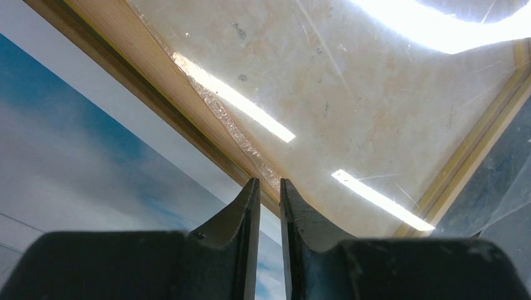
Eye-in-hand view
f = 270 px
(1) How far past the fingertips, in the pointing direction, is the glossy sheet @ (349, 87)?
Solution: 3.3 inches
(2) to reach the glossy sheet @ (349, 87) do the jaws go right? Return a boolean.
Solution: True
